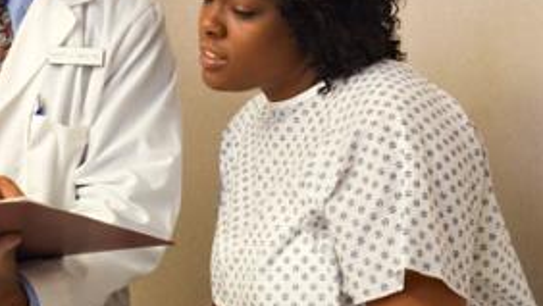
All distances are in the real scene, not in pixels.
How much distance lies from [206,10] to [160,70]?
0.33 metres

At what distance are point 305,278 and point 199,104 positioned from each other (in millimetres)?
1147

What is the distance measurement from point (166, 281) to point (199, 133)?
0.34 m

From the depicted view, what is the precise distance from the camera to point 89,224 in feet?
3.51

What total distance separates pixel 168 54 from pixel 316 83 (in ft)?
1.29

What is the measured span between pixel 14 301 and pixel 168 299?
0.97 m

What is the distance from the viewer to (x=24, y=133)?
146cm

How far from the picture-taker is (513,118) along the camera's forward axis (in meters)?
1.62

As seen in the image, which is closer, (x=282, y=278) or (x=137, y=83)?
(x=282, y=278)

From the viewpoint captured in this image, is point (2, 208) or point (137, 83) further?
point (137, 83)

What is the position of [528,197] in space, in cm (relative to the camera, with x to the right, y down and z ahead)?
(41, 7, 160)

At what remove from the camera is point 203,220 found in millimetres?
2248

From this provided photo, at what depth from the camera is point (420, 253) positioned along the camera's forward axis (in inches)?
41.8

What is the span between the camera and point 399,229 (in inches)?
42.2

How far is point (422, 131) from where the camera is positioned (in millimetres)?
1114

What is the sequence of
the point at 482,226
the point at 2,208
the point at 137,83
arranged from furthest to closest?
1. the point at 137,83
2. the point at 482,226
3. the point at 2,208

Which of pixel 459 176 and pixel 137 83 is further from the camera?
pixel 137 83

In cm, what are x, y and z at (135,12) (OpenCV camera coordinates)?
(-21, -22, 157)

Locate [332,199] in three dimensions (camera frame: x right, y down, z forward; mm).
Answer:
(68, 52, 1133)

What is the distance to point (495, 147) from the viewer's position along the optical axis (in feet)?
5.53

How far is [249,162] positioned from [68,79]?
13.3 inches

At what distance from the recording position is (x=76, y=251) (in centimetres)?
126

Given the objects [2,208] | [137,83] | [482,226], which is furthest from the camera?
[137,83]
